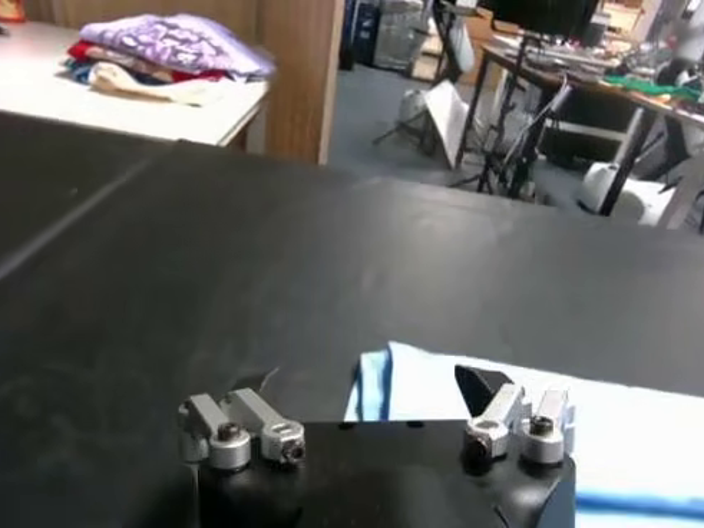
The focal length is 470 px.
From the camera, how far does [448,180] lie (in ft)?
9.69

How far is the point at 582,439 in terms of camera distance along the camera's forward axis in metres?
0.26

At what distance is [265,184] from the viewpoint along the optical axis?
19.29 inches

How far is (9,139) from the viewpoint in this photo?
0.48 metres

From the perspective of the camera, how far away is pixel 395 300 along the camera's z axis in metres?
0.35

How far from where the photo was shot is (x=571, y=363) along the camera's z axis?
327 millimetres

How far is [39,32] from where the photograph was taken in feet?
3.06

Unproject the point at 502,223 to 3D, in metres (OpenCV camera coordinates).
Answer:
(0.162, -0.044, 0.507)

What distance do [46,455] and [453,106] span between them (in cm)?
334.8

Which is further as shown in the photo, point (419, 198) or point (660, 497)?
point (419, 198)

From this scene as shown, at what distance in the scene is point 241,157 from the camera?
0.54 meters

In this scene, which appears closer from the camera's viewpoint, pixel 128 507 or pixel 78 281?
pixel 128 507

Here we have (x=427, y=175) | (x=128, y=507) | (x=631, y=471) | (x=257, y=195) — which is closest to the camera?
(x=128, y=507)

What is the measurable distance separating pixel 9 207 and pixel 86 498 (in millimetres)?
283

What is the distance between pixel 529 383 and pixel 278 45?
104.5 centimetres

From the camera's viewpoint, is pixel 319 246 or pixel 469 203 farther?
pixel 469 203

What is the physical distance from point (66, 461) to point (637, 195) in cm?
285.0

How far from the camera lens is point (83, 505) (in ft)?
0.62

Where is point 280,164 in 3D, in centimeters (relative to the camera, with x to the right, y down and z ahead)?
(-8.2, -11.4, 53.9)

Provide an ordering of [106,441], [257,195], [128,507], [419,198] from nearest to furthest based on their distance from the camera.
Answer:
[128,507] → [106,441] → [257,195] → [419,198]

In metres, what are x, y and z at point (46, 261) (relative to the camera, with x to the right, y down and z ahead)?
(-0.211, -0.002, 0.322)

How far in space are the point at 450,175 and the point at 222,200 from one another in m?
2.73

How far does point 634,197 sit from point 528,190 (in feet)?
1.89
